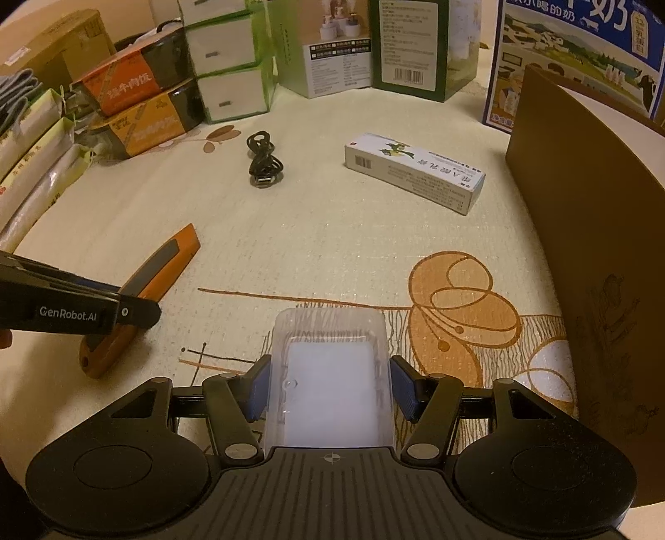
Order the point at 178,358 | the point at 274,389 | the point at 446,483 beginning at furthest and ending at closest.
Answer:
the point at 178,358, the point at 274,389, the point at 446,483

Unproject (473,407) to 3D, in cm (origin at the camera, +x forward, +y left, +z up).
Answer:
(8.3, -4.4, -3.7)

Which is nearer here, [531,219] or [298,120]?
[531,219]

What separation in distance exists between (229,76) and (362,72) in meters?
0.217

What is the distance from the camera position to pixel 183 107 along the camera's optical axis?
37.1cm

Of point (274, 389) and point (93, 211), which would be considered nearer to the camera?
point (274, 389)

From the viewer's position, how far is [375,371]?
4.70 inches

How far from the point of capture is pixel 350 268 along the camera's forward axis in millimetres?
210

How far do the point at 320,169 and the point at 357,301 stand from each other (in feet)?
0.521

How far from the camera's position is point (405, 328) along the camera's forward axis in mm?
179

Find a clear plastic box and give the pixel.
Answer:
(333, 374)

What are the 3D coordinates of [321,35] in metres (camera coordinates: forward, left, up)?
(0.350, 0.015, 0.374)

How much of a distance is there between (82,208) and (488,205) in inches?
19.16

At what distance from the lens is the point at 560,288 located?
17.7cm

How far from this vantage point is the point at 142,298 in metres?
0.170

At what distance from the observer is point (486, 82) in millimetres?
494

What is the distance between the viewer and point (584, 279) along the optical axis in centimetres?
14.5

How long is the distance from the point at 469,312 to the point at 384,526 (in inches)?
6.51
